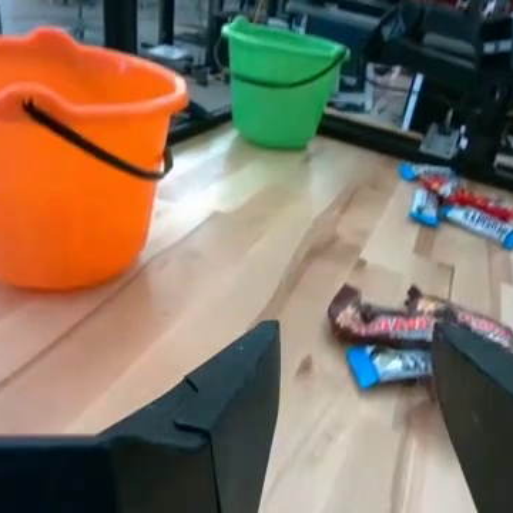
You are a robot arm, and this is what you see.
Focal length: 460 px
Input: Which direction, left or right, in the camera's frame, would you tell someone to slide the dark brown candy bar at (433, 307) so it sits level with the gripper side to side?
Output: left
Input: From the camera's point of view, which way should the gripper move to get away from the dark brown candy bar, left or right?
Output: left
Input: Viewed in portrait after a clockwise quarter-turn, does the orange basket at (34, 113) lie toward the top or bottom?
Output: top
